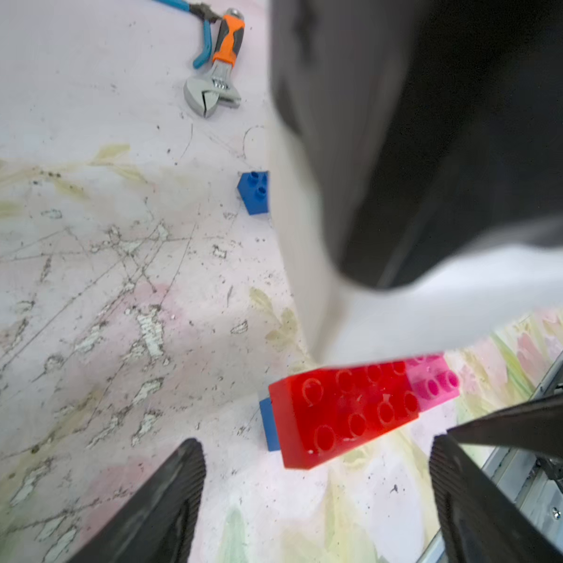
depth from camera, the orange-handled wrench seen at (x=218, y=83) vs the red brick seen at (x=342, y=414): farther
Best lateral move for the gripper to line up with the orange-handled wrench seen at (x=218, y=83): left.
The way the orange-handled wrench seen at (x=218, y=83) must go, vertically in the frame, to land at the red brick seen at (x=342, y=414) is down.
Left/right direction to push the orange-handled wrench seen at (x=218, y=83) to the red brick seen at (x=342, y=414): right.
